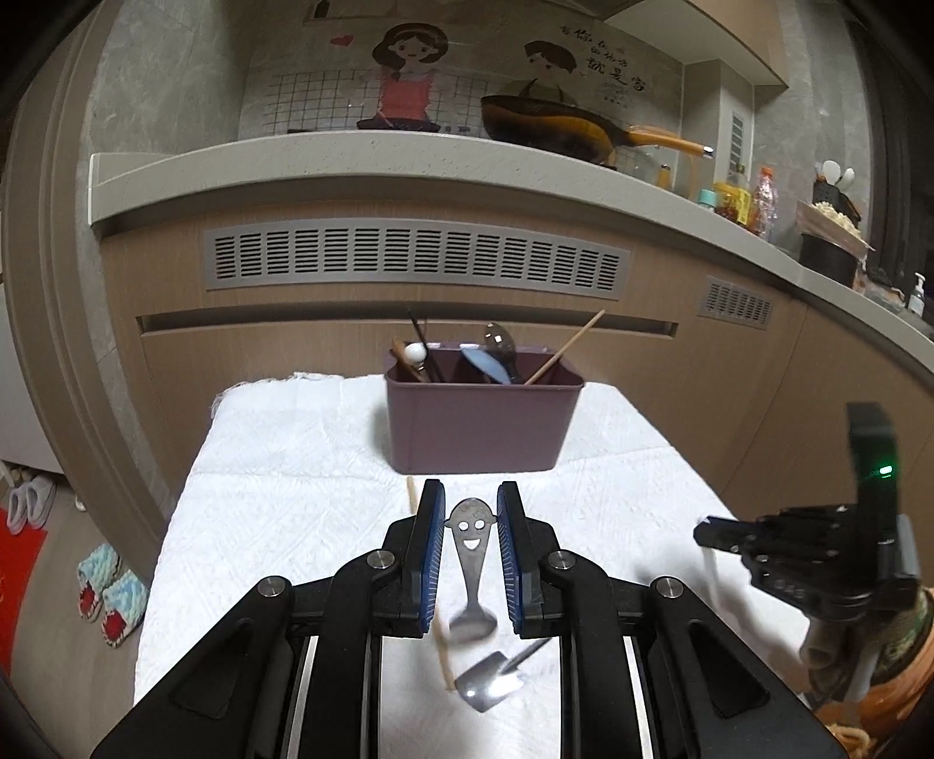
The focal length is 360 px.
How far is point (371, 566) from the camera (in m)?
0.077
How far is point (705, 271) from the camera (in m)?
0.513
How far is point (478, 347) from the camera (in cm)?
37.3
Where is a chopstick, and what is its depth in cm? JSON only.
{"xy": [549, 365], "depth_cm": 38.6}
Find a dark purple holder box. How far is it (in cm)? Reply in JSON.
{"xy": [462, 425], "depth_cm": 32.7}
